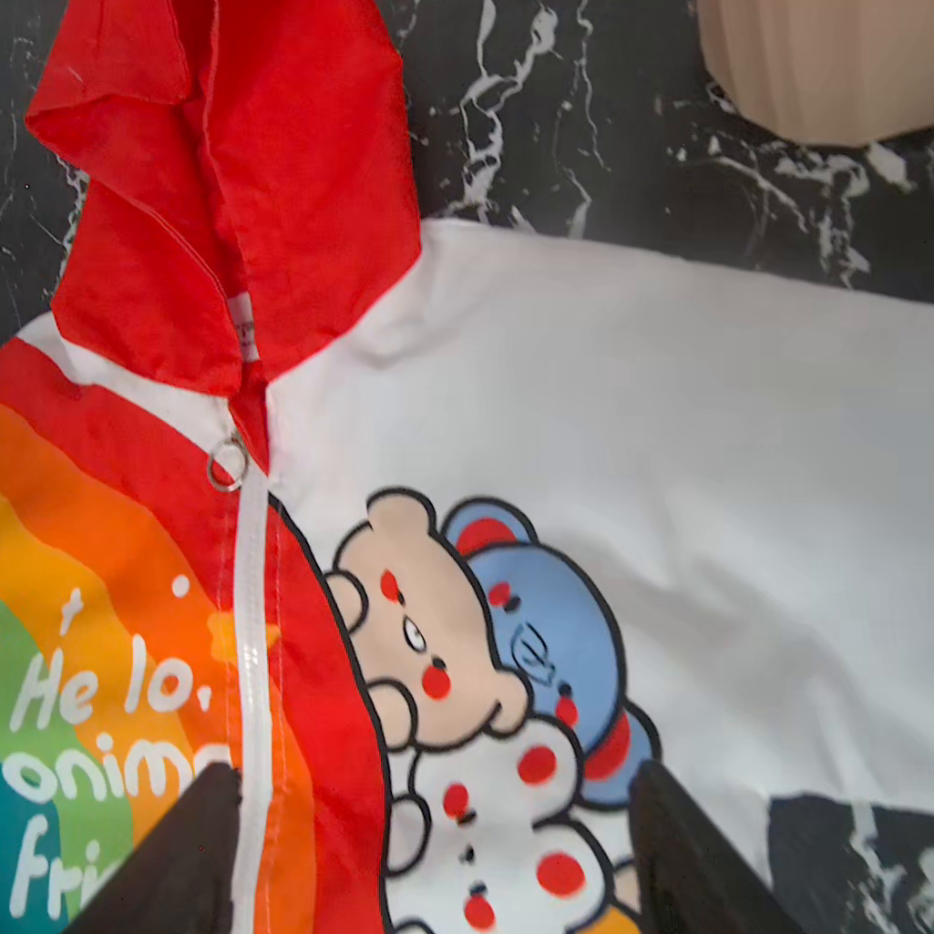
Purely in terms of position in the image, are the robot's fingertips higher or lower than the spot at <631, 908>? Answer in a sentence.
The robot's fingertips are higher in the image.
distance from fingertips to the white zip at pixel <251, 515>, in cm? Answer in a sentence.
The white zip at pixel <251, 515> lies roughly 18.7 cm from the fingertips.
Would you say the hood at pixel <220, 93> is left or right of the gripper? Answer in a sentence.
With the gripper as reference, the hood at pixel <220, 93> sits to the left.
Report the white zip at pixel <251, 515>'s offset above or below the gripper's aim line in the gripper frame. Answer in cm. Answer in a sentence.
The up/down move of the end effector in its own frame that lines it up with the white zip at pixel <251, 515> is 5.5 cm down.
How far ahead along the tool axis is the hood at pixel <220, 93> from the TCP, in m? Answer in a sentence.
In the pointing direction, the distance still to close between the jaws and the hood at pixel <220, 93> is 0.230 m.
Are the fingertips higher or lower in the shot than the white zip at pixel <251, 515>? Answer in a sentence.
In the shot, the fingertips appear lower than the white zip at pixel <251, 515>.
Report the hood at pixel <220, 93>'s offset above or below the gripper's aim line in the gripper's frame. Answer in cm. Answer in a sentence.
In the gripper's own frame, the vertical correction needed to align with the hood at pixel <220, 93> is 9.6 cm up.
